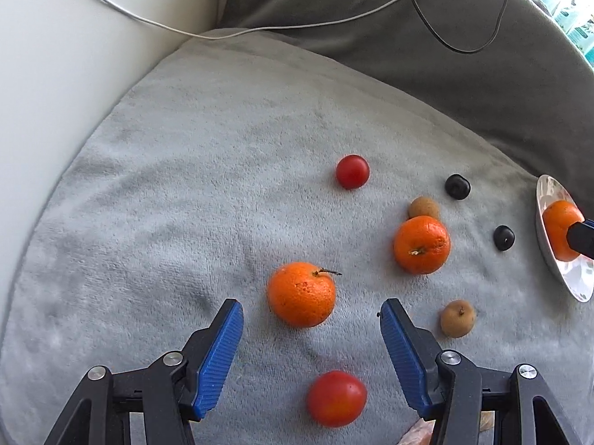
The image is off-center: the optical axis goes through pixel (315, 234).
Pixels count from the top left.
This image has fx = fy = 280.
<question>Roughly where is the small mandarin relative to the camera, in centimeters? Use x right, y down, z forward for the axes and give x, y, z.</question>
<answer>(-0.6, 3.3, 13.9)</answer>
